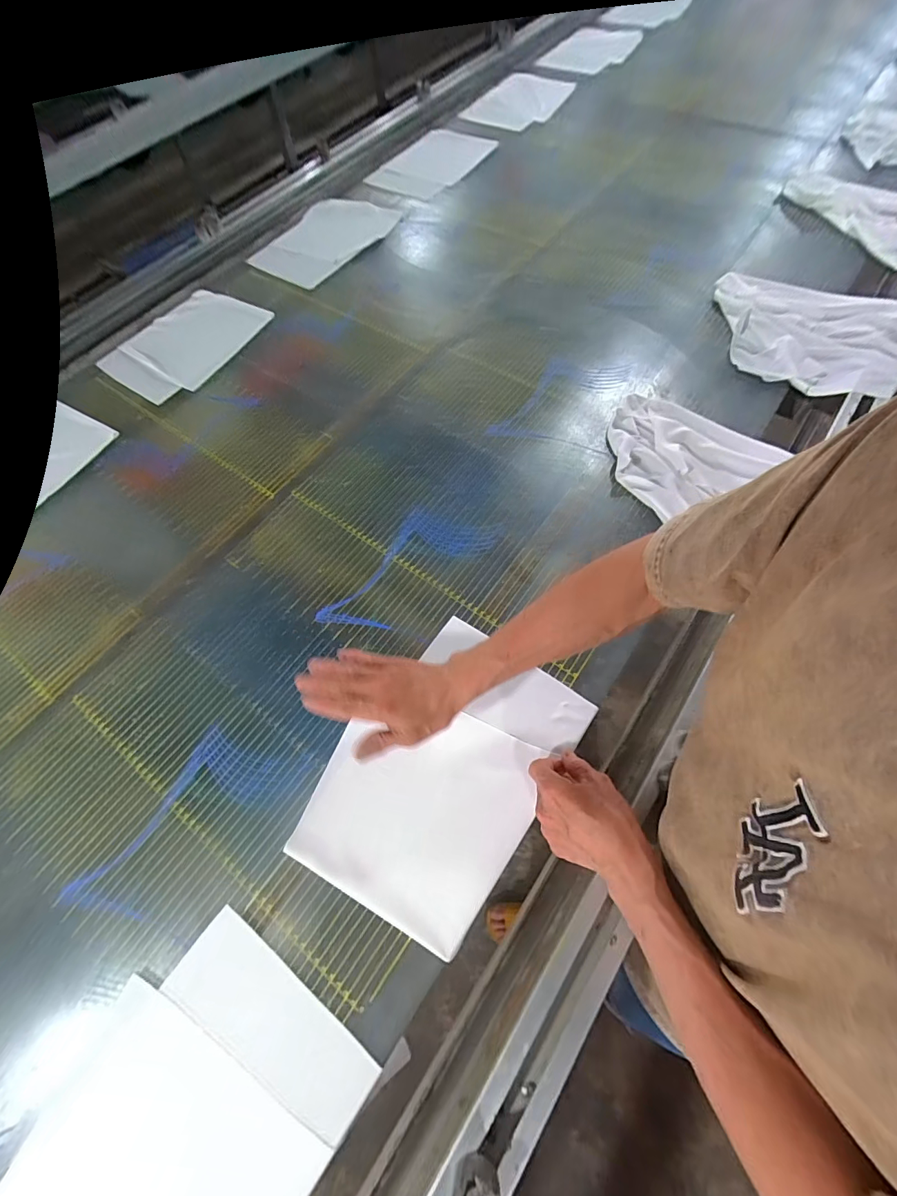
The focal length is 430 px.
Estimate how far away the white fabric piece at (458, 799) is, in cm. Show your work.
Opposite edges: (541, 670), (391, 925)
Actual span ≈ 33.6 cm
Span in pixels = √((541 - 391)² + (925 - 670)²) = 296 px
Depth = focal length × actual span / span in pixels = 430 × 33.6 / 296 = 48.8 cm
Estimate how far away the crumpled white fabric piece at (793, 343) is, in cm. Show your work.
Opposite edges: (712, 300), (896, 332)
Actual span ≈ 32.1 cm
Span in pixels = √((896 - 712)² + (332 - 300)²) = 187 px
Depth = focal length × actual span / span in pixels = 430 × 32.1 / 187 = 73.8 cm
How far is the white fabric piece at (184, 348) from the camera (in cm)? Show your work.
Opposite edges: (97, 366), (273, 315)
Actual span ≈ 36.2 cm
Span in pixels = √((273 - 97)² + (366 - 315)²) = 183 px
Depth = focal length × actual span / span in pixels = 430 × 36.2 / 183 = 85.1 cm
